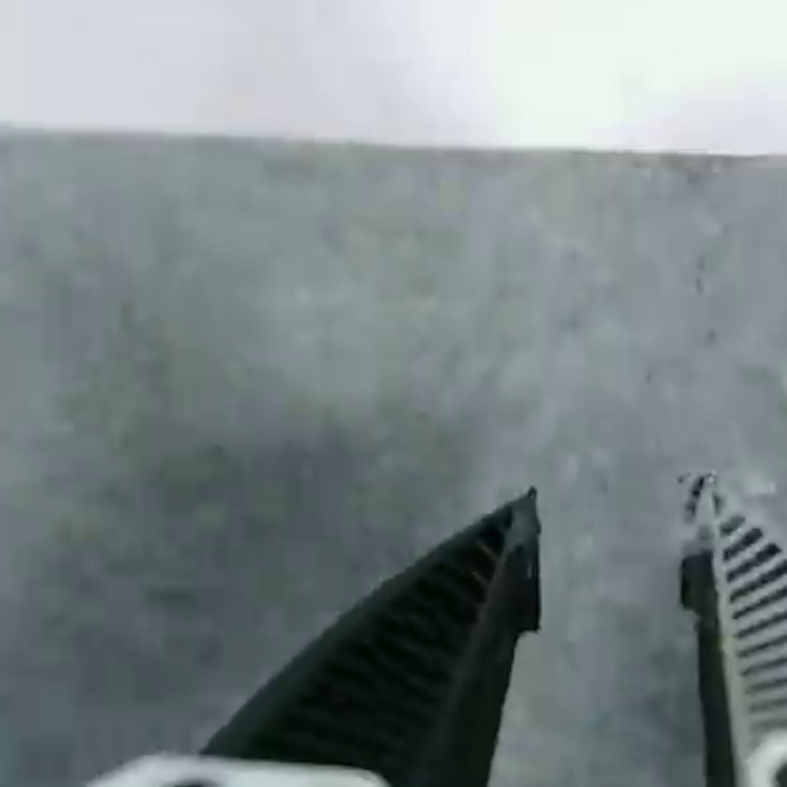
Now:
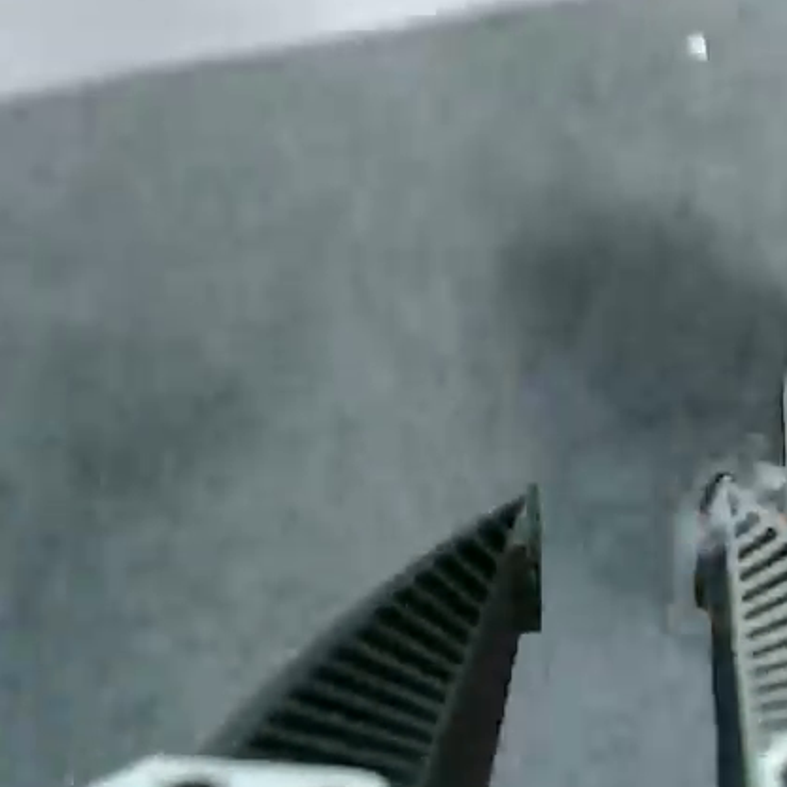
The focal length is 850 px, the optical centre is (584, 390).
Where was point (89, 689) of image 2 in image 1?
out of view
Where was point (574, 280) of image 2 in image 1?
hidden
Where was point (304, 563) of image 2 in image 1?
out of view
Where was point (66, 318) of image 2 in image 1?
out of view
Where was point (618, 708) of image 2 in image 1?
out of view
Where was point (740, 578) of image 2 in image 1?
on the gripper
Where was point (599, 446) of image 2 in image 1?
out of view
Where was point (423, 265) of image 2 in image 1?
hidden
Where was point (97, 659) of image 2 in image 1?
out of view
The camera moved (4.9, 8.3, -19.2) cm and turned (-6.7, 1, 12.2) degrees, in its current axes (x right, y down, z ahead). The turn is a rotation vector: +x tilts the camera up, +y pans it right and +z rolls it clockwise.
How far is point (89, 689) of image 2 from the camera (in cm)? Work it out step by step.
In image 1: out of view, so can't triangulate
Depth ≈ 34.3 cm
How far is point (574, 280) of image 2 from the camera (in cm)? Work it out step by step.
In image 1: hidden, so can't triangulate
Depth ≈ 37.3 cm
